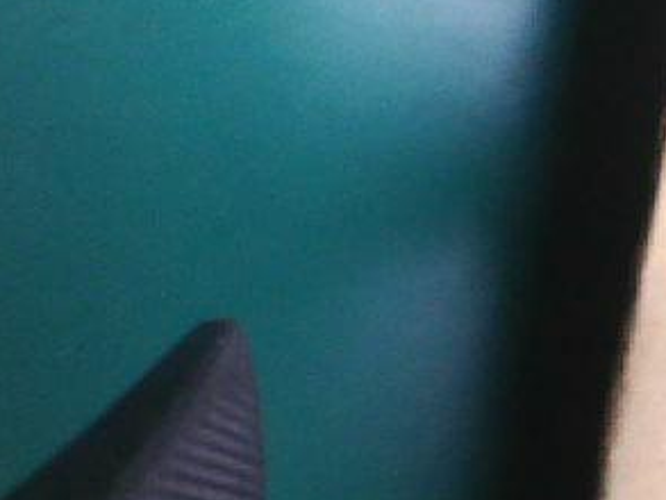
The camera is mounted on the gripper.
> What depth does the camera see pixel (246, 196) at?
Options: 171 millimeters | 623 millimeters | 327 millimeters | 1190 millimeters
171 millimeters
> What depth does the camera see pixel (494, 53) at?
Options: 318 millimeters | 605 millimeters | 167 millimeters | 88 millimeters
167 millimeters
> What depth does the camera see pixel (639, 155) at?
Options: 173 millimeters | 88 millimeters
173 millimeters
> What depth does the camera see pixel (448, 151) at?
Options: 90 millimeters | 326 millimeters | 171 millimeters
171 millimeters
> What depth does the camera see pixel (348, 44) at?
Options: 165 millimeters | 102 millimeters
165 millimeters
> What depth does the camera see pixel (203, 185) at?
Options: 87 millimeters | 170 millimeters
170 millimeters
